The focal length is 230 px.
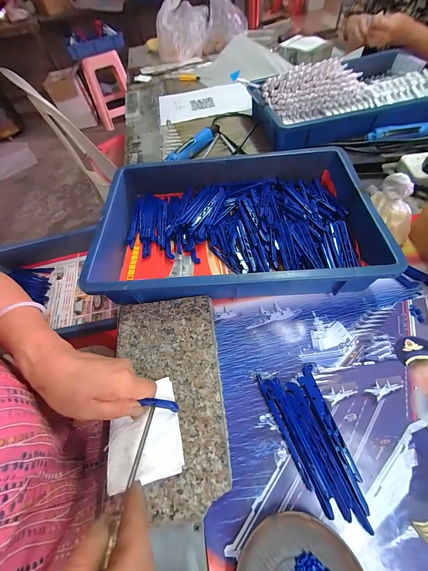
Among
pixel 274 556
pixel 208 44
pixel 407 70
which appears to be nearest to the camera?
pixel 274 556

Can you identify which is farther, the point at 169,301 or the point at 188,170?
the point at 188,170

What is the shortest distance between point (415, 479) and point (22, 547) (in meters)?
0.364

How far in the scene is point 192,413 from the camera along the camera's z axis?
26.8cm

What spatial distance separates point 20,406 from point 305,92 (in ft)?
2.611

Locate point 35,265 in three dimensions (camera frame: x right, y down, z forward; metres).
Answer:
(-0.508, -0.058, 0.659)

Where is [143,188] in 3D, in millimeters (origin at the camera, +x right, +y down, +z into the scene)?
(-149, -204, 486)

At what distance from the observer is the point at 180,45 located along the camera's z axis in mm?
1014

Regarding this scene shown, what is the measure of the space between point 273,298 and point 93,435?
0.340 metres

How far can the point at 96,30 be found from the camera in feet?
5.347

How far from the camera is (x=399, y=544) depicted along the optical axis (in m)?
0.219

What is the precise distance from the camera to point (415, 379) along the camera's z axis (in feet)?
0.951

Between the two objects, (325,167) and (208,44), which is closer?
(325,167)

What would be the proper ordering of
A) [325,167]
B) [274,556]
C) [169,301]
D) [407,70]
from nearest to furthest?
1. [274,556]
2. [169,301]
3. [325,167]
4. [407,70]

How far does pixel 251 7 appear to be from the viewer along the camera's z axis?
1.066m

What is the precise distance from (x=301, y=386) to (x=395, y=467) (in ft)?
0.381

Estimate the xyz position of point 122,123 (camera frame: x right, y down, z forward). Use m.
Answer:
(-0.851, -1.510, 2.149)

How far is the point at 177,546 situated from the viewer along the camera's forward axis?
222mm

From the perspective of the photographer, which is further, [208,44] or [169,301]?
[208,44]

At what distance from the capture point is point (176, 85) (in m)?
0.870

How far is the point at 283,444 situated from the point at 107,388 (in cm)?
20.6

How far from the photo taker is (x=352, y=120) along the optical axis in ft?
1.636

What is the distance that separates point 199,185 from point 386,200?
34.2 centimetres
